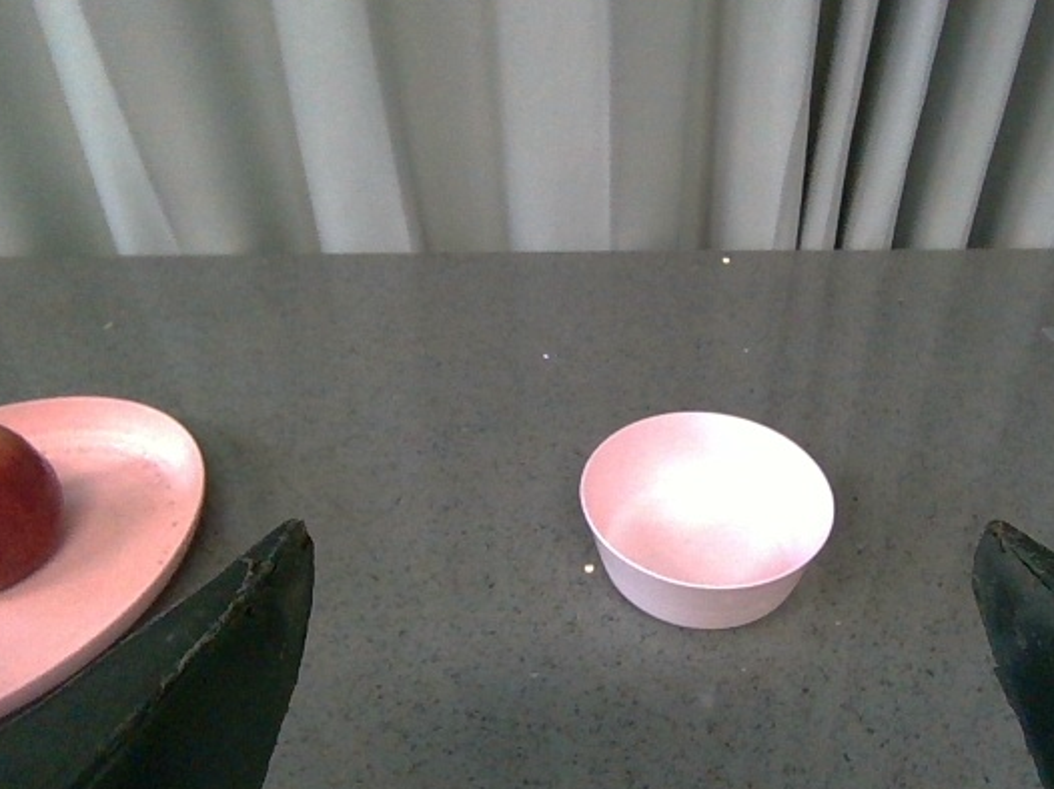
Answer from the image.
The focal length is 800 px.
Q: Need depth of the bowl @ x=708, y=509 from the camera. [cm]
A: Approximately 43.6 centimeters.
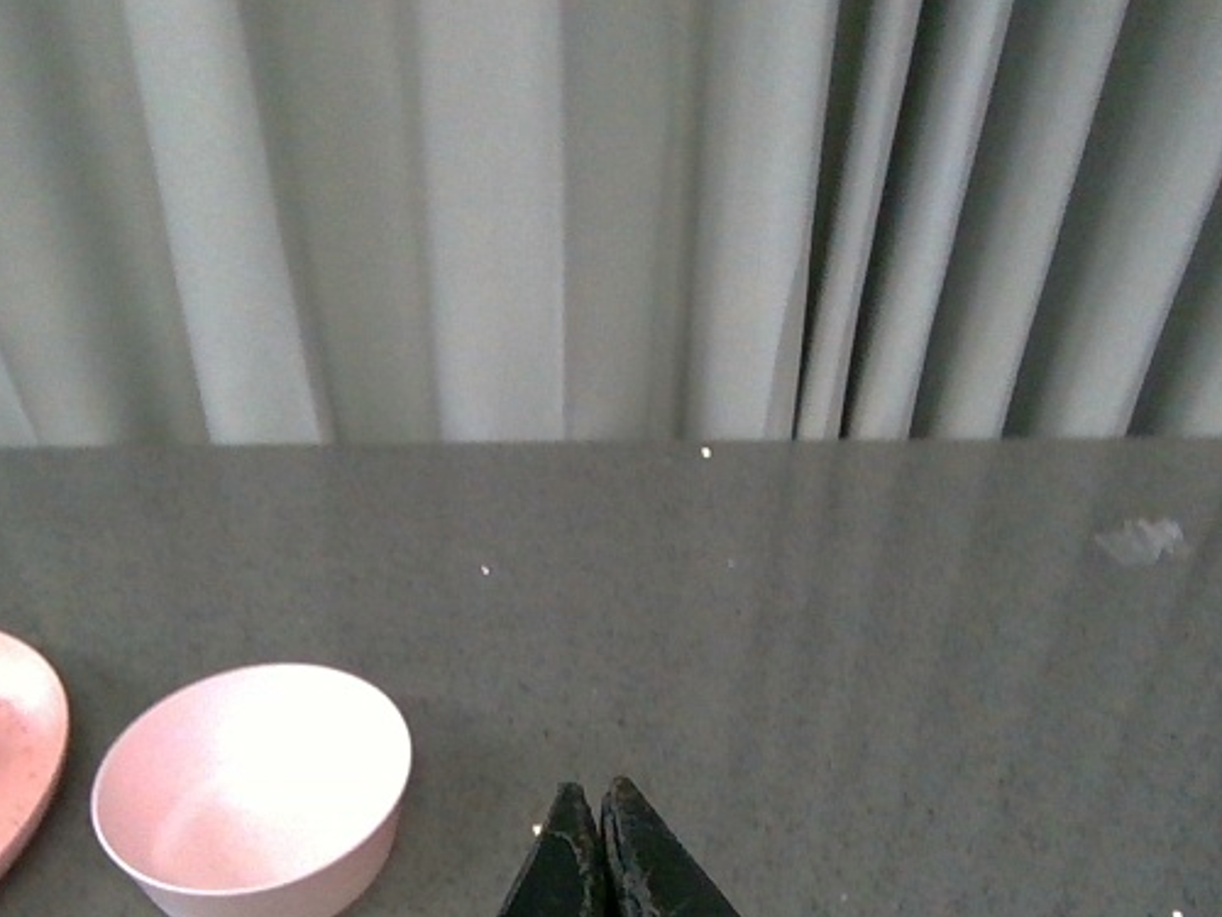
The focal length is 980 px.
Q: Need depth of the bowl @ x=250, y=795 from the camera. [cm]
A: Approximately 41.2 centimeters.
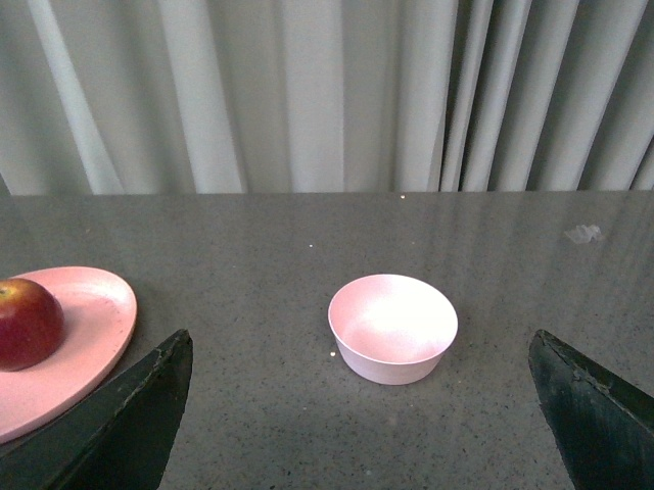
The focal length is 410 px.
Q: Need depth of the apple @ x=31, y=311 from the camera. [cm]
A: Approximately 37.1 centimeters.
